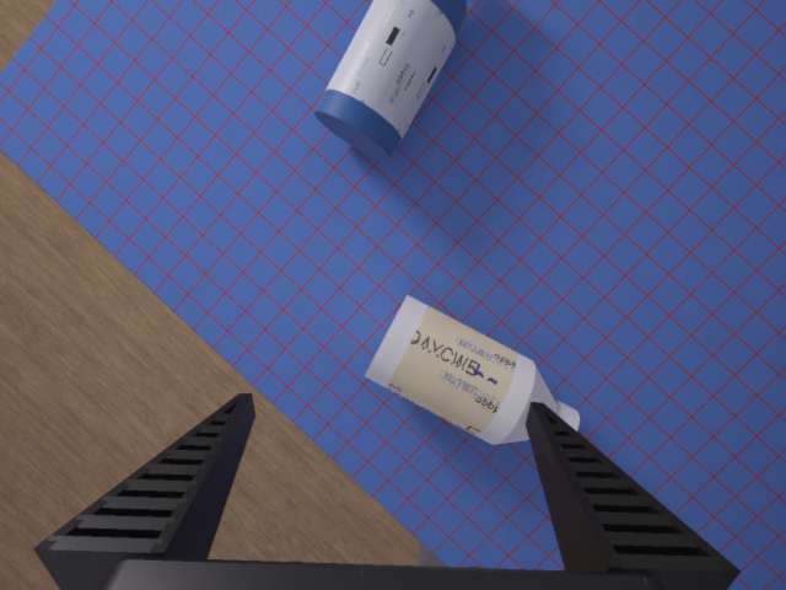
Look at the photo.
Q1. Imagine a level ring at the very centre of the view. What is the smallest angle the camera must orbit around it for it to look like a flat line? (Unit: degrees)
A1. around 85°

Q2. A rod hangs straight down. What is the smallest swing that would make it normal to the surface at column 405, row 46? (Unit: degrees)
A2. around 20°

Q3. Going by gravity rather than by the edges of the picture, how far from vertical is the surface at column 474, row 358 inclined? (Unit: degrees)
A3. around 55°

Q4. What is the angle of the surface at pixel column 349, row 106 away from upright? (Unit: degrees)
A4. around 85°

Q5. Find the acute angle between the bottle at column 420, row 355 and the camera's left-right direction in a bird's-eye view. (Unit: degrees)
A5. around 28°

